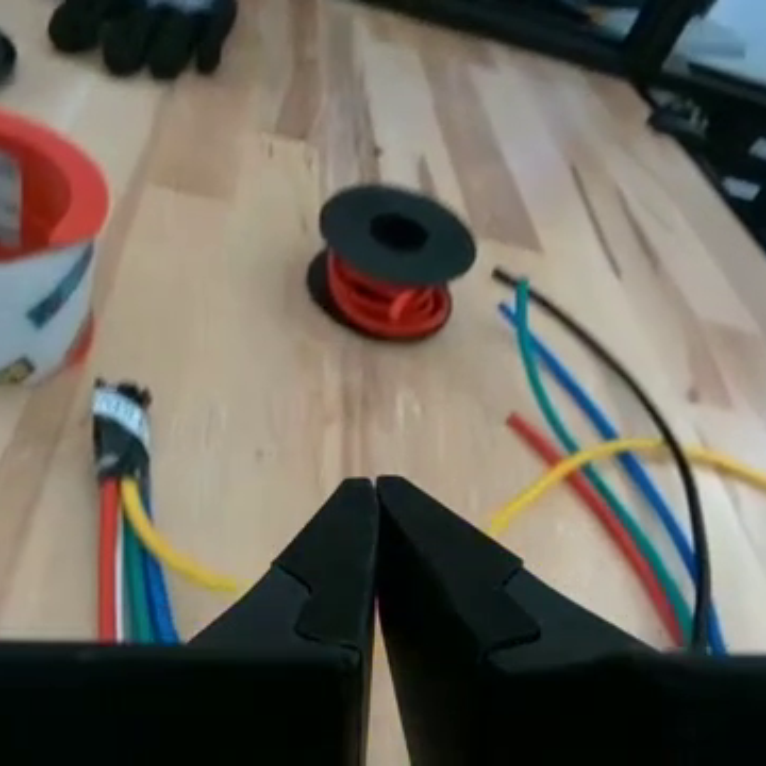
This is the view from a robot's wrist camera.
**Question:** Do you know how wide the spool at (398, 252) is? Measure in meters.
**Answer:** 0.051 m

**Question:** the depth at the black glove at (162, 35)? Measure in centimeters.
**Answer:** 41.6 cm

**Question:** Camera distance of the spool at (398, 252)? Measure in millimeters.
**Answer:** 287 mm

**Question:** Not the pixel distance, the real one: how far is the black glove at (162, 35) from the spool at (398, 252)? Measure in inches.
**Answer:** 9.4 in

